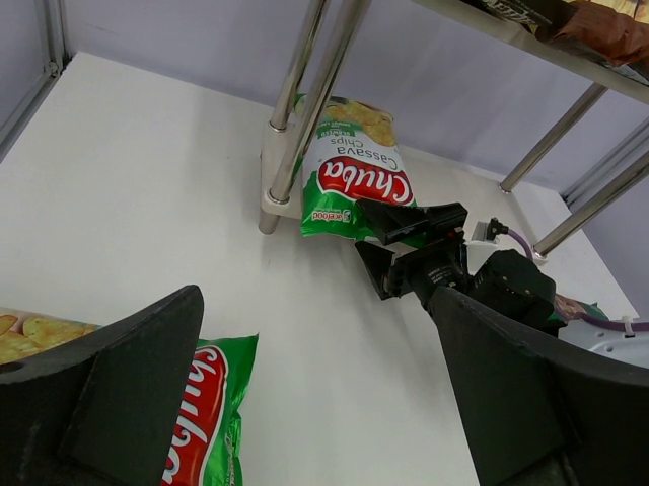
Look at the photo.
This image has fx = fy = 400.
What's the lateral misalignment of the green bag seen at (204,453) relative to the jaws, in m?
My estimate is 0.089 m to the left.
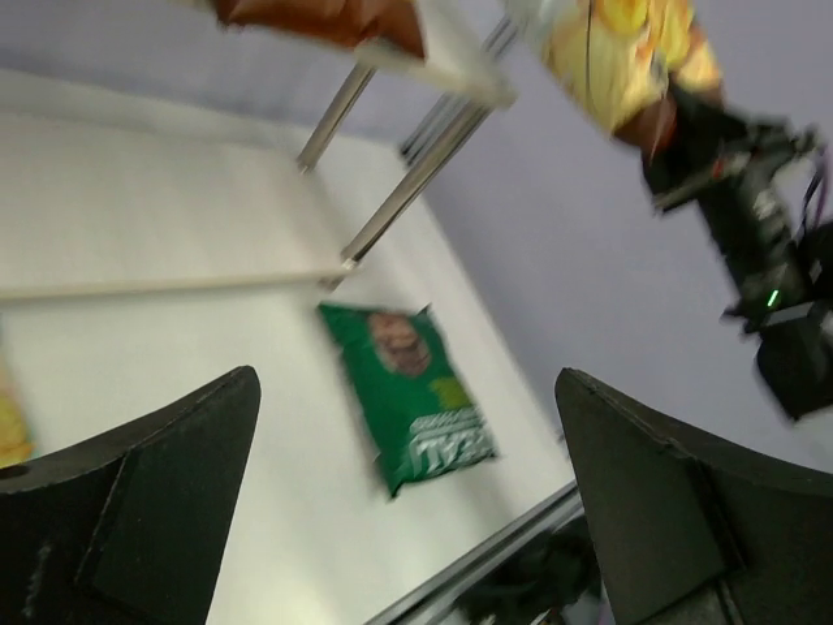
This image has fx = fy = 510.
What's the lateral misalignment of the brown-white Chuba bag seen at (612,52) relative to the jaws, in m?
My estimate is 0.135 m to the right.
